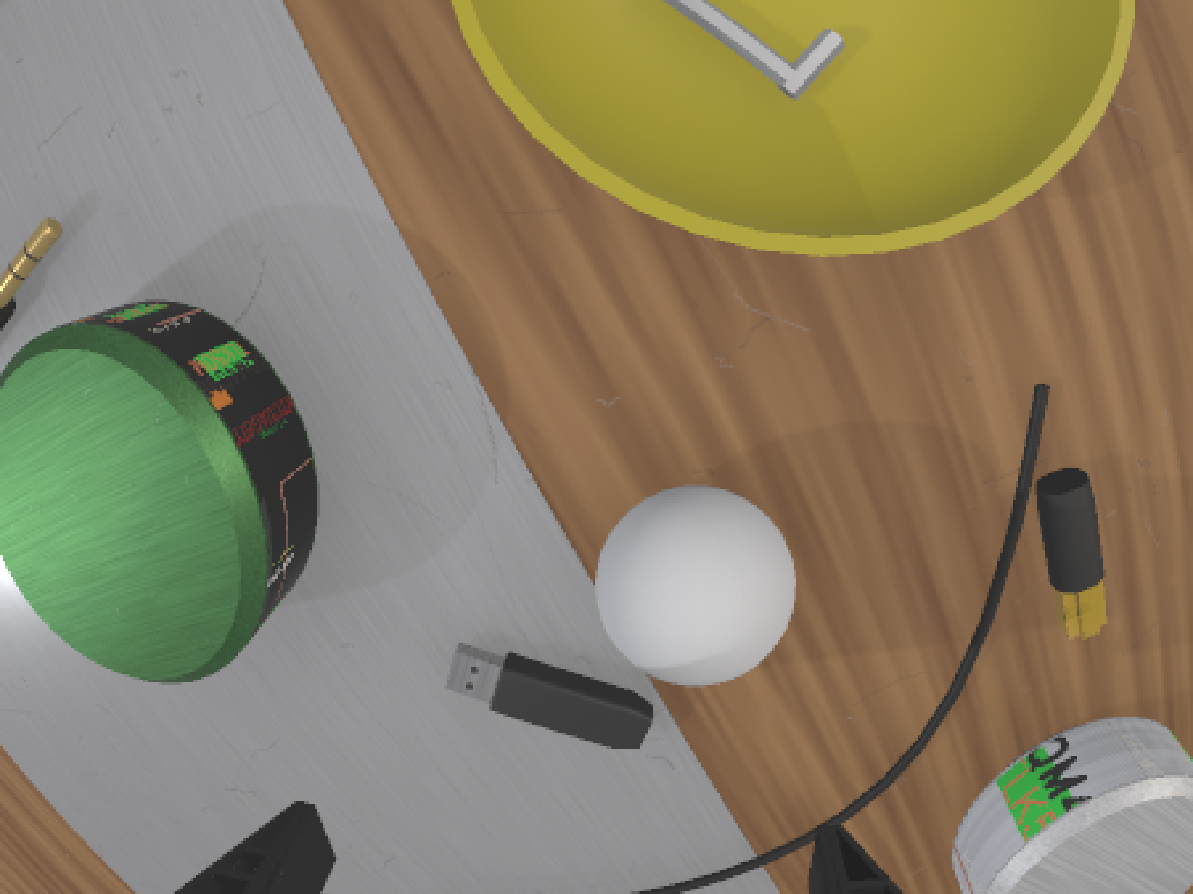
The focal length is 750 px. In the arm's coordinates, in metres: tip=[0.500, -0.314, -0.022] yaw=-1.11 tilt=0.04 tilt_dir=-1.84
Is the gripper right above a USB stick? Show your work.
USB stick: pixel (551, 696)
Going straight down, the gripper lands at: (577, 711)
Offset right in the image ≈ -0.006 m
Offset up in the image ≈ 0.004 m
Image right, in the arm's axes = (cos(yaw), sin(yaw)) = (cos(-1.11), sin(-1.11)) = (0.445, -0.896)
Image up, in the arm's axes = (-sin(yaw), cos(yaw)) = (0.896, 0.445)
Move = offset right · image right + offset up · image up = -0.006 · (0.445, -0.896) + 0.004 · (0.896, 0.445) = (0.001, 0.007) m
Target = tip + move = (0.500, -0.314) + (0.001, 0.007) = (0.501, -0.307) m
Length of the move = √(0.001² + 0.007²) = 0.007 m
Lined up (within 0.02 m)? 0.007 < 0.02, so yes
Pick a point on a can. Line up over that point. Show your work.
Can: pixel (149, 487)
Going straight down, the gripper lands at: (577, 711)
Offset right in the image ≈ -0.078 m
Offset up in the image ≈ 0.071 m
Image right, in the arm's axes = (cos(yaw), sin(yaw)) = (cos(-1.11), sin(-1.11)) = (0.445, -0.896)
Image up, in the arm's axes = (-sin(yaw), cos(yaw)) = (0.896, 0.445)
Move = offset right · image right + offset up · image up = -0.078 · (0.445, -0.896) + 0.071 · (0.896, 0.445) = (0.029, 0.101) m
Target = tip + move = (0.500, -0.314) + (0.029, 0.101) = (0.529, -0.213) m
Length of the move = √(0.029² + 0.101²) = 0.105 m
Lined up before the move (within 0.02 m)? 0.105 ≥ 0.02, so no
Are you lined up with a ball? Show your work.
Ball: pixel (694, 585)
Going straight down, the gripper lands at: (577, 711)
Offset right in the image ≈ 0.027 m
Offset up in the image ≈ 0.050 m
Image right, in the arm's axes = (cos(yaw), sin(yaw)) = (cos(-1.11), sin(-1.11)) = (0.445, -0.896)
Image up, in the arm's axes = (-sin(yaw), cos(yaw)) = (0.896, 0.445)
Move = offset right · image right + offset up · image up = 0.027 · (0.445, -0.896) + 0.050 · (0.896, 0.445) = (0.057, -0.002) m
Target = tip + move = (0.500, -0.314) + (0.057, -0.002) = (0.557, -0.316) m
Length of the move = √(0.057² + (-0.002)²) = 0.057 m
Lined up (within 0.02 m)? 0.057 ≥ 0.02, so no
